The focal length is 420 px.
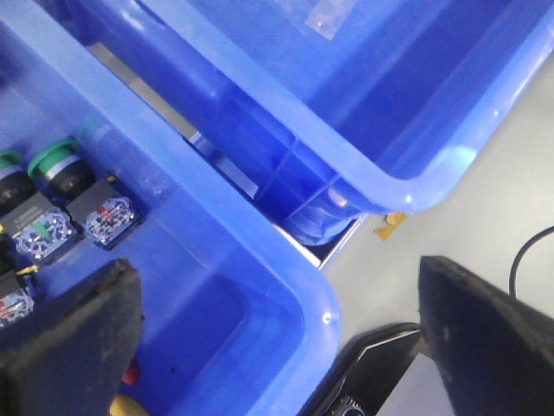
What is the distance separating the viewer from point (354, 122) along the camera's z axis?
1.255 ft

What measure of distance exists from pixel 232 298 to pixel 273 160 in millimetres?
123

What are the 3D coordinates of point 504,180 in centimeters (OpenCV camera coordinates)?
(65.5, -2.3, 123.8)

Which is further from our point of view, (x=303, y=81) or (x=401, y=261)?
(x=401, y=261)

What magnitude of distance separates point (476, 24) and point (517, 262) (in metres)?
0.276

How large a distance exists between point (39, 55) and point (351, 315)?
100.3 centimetres

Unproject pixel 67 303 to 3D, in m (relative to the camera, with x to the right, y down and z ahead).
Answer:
(-0.039, 0.021, 0.079)

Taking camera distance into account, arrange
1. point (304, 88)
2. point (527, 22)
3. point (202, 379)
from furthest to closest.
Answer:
point (304, 88)
point (202, 379)
point (527, 22)

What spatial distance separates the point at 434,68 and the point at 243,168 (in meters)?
0.224

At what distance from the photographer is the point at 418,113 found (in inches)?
15.44

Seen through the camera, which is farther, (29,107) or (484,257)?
(484,257)

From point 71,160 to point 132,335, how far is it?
0.227 m

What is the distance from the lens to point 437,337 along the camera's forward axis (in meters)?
0.097

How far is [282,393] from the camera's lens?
0.163 meters

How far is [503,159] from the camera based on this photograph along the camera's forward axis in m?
1.260

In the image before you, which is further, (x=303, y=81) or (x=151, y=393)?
(x=303, y=81)

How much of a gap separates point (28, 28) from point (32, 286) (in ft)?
0.586

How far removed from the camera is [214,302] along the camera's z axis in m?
0.316

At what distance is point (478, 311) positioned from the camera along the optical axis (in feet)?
0.267

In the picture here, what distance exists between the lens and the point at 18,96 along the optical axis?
1.053 ft

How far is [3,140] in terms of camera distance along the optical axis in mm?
315

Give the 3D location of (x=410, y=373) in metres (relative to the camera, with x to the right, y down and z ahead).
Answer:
(0.263, 0.364, 0.845)

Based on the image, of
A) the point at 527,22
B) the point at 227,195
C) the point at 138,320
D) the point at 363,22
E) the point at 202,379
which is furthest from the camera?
the point at 363,22
